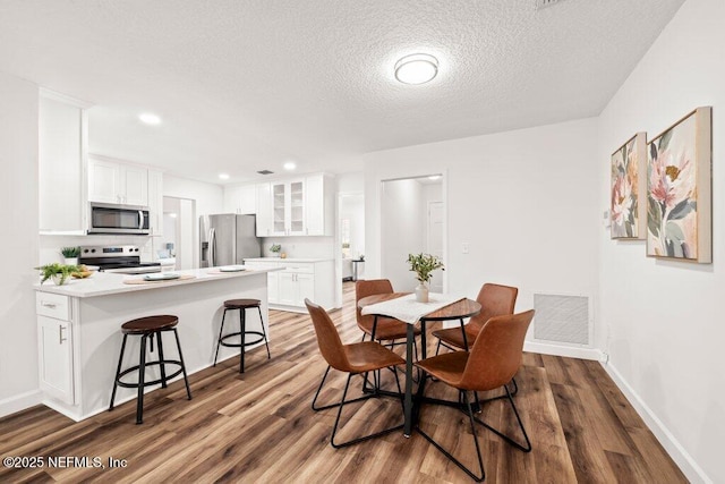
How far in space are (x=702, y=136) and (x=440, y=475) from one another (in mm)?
2129

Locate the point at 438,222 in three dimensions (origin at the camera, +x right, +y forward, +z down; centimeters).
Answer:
(176, 721, -44)

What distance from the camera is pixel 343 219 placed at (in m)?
10.4

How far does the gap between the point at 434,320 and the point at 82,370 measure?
2479 mm

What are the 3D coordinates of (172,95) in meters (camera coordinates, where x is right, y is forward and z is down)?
(-1.63, 2.69, -1.25)

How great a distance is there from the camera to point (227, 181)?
6551 mm

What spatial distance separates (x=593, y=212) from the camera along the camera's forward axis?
328cm

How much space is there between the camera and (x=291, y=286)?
552 cm

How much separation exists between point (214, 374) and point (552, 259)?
3.68 meters

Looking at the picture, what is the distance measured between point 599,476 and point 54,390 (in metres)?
3.58

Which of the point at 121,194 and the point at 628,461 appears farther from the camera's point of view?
the point at 121,194

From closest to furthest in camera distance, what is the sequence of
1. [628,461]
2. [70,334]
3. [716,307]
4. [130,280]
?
[716,307] → [628,461] → [70,334] → [130,280]

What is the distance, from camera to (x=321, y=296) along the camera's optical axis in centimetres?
552

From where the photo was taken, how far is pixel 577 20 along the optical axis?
1.80 m

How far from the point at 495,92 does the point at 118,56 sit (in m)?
2.84

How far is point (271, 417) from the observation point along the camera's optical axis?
7.31 ft

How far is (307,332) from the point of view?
426 centimetres

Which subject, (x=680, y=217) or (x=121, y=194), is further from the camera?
(x=121, y=194)

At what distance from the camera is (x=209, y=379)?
285cm

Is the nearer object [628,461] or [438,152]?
[628,461]

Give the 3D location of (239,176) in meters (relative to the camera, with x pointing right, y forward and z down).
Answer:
(-2.37, 6.02, -1.27)

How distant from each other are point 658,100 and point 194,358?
4145 mm

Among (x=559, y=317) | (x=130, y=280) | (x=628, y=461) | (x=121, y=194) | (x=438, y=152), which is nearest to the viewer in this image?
(x=628, y=461)
